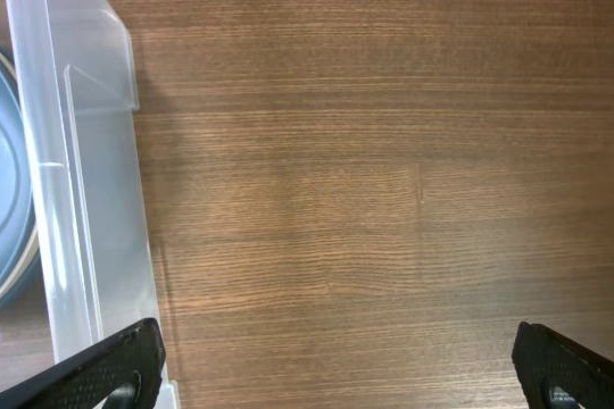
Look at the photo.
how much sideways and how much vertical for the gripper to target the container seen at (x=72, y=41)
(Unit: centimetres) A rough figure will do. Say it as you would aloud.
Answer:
Left thirteen centimetres / up seven centimetres
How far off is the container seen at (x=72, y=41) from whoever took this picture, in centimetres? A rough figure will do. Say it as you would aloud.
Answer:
Seventeen centimetres
